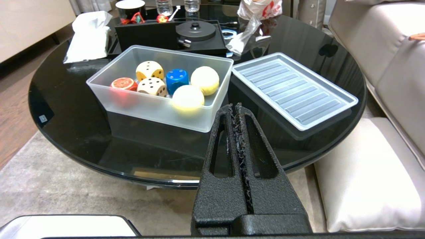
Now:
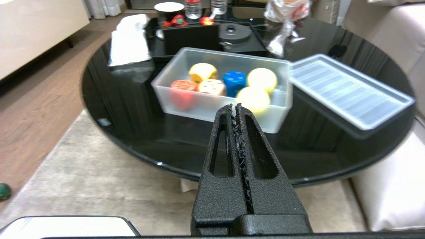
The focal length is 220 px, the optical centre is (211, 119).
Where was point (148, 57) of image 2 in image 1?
[105, 54]
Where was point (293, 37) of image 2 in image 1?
[259, 35]
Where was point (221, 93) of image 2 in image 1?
[160, 91]
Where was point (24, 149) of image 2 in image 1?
out of view
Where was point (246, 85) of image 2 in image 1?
[188, 83]
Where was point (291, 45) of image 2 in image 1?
[254, 44]
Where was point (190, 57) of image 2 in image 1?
[139, 55]
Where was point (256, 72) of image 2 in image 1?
[198, 70]
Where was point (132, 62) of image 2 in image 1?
[87, 59]
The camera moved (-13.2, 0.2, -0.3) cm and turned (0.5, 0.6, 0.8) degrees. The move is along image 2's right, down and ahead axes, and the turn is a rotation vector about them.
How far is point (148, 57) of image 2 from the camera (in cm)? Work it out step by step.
Same point in image 1: (105, 54)
Lens distortion: small
Corrected for the turn = (105, 54) rotated by (-0.5, -0.6, -0.8) degrees = (102, 57)
Parallax in x = 102 - 148 = -46 px
Pixels from centre = 102 - 211 = -109 px
Depth = (focal length * move right - pixels from centre * move ahead) / parallax = (220 * (-13.2) - (-109) * (-0.3)) / (-46) = (-2904 - 32.7) / (-46) = -2936.7 / (-46) = 63.8 cm
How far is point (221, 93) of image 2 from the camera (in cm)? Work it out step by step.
Same point in image 1: (160, 91)
Lens distortion: small
Corrected for the turn = (160, 91) rotated by (-0.5, -0.6, -0.8) degrees = (157, 94)
Parallax in x = 157 - 221 = -64 px
Pixels from centre = 157 - 211 = -54 px
Depth = (focal length * move right - pixels from centre * move ahead) / parallax = (220 * (-13.2) - (-54) * (-0.3)) / (-64) = (-2904 - 16.2) / (-64) = -2920.2 / (-64) = 45.6 cm
